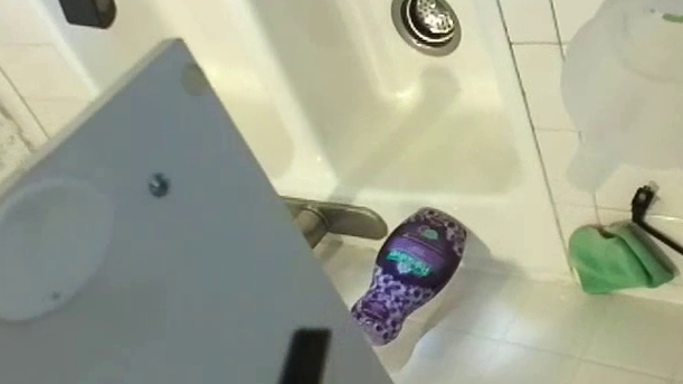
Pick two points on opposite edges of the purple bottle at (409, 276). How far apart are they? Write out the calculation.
Physical size ≈ 9.3 cm
Opposite edges: (380, 251), (433, 297)
Size in pixels = sqrt((433 - 380)^2 + (297 - 251)^2) = 70 px
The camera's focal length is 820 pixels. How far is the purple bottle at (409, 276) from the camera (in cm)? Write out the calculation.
Depth = focal length * physical size / size in pixels = 820 * 9.3 / 70 = 108.9 cm
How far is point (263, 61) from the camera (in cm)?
115.9
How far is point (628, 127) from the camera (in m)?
0.63
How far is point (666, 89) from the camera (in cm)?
63.8
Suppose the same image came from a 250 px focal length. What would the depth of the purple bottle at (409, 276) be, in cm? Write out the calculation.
Depth = focal length * physical size / size in pixels = 250 * 9.3 / 70 = 33.2 cm
